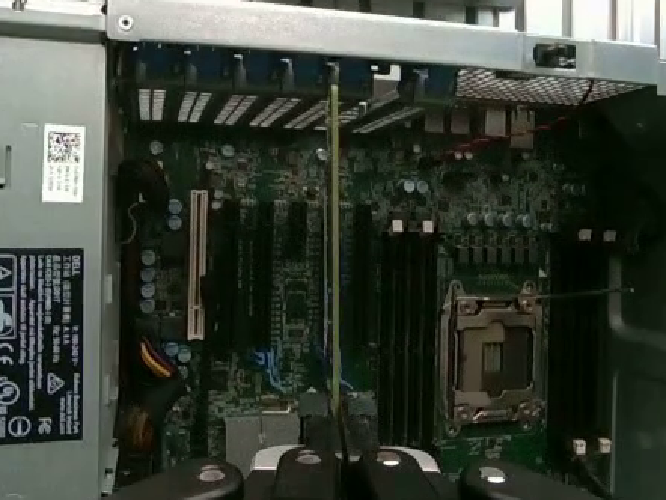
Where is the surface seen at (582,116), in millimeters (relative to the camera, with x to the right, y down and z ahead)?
(163, -87, 392)

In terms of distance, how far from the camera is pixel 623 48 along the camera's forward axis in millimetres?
248

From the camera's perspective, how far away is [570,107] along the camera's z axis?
1.256 feet

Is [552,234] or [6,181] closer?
[6,181]

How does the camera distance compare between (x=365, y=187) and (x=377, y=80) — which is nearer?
(x=377, y=80)

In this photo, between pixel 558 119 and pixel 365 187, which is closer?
pixel 365 187

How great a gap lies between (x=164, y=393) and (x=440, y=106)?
0.189 m

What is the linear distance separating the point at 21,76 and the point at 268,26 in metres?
0.084

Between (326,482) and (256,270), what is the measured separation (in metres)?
0.263

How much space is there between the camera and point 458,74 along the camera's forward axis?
0.308 m

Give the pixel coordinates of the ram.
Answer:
(333, 267)

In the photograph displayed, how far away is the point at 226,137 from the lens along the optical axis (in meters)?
0.350

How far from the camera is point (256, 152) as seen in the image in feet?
1.167

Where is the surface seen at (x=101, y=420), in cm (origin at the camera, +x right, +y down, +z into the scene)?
(-8.0, 5.9, 20.4)

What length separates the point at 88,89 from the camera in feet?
0.628

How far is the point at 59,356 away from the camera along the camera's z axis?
0.635ft

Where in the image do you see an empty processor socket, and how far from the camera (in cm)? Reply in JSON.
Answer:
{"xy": [490, 353], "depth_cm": 40.5}

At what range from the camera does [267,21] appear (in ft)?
0.666

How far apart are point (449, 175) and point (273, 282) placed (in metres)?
0.135
